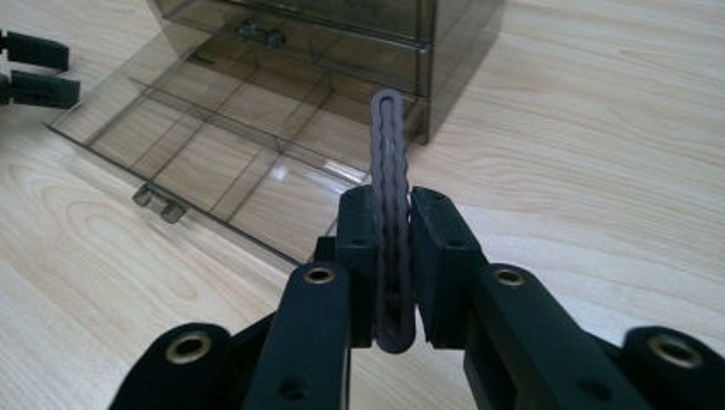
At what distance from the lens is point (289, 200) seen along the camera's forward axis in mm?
228

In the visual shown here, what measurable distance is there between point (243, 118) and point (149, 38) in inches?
6.56

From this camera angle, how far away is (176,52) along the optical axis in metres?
0.314

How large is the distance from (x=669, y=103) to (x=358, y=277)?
267mm

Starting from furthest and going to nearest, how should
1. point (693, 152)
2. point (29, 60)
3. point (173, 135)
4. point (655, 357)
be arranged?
point (29, 60) > point (173, 135) > point (693, 152) > point (655, 357)

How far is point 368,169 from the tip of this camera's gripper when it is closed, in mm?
119

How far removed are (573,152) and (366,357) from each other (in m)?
0.170

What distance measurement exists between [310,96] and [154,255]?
0.150 metres

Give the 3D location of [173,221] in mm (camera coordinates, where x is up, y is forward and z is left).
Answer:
(-10, 212, 108)

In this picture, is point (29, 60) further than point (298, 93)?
Yes

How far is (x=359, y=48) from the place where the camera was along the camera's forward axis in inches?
8.07

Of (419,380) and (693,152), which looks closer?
(419,380)

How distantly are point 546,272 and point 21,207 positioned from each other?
33.2 centimetres

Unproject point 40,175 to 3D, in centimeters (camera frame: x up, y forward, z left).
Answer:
(2.1, 26.5, 23.2)

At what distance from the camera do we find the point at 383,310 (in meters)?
0.090

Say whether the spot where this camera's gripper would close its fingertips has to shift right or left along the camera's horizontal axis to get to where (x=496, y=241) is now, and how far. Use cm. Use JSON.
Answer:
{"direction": "right", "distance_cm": 6.3}

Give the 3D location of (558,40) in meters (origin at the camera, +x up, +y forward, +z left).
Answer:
(0.125, 0.280, -0.149)

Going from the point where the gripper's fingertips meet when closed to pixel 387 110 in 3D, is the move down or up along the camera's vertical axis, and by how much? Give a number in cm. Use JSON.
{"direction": "up", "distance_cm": 3.7}

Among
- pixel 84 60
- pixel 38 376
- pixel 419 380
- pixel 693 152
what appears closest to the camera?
pixel 419 380

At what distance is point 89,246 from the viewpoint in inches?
8.94

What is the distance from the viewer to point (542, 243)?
0.640ft

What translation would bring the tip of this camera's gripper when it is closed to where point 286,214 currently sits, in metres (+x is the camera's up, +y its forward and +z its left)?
(0.001, 0.111, 0.054)

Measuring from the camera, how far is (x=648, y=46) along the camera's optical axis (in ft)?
0.873

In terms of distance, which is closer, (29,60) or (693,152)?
(693,152)

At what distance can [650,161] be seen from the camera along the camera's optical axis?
0.215 m

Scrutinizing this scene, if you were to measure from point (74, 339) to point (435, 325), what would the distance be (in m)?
0.210

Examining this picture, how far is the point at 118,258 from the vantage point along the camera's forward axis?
0.721 ft
